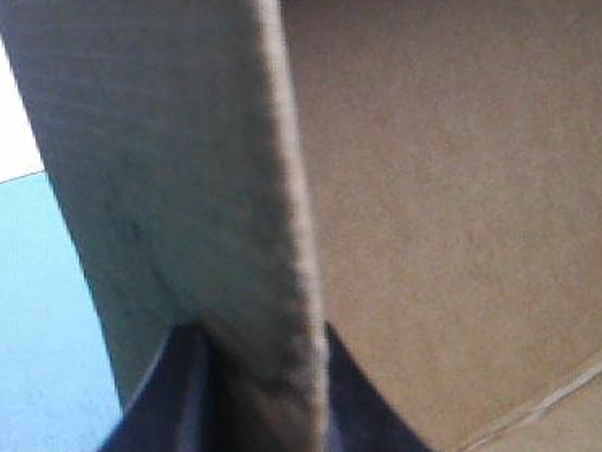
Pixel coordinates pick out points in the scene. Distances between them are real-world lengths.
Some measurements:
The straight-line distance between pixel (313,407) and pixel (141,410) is 0.020 m.
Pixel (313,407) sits 0.093 m from the camera.
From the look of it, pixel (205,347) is 0.109 m from the camera.
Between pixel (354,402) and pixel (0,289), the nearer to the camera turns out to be pixel (354,402).
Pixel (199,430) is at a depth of 0.089 m.
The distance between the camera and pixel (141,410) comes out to 0.091 m.
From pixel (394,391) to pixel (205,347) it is 0.134 m.
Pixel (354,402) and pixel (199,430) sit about 0.018 m from each other.
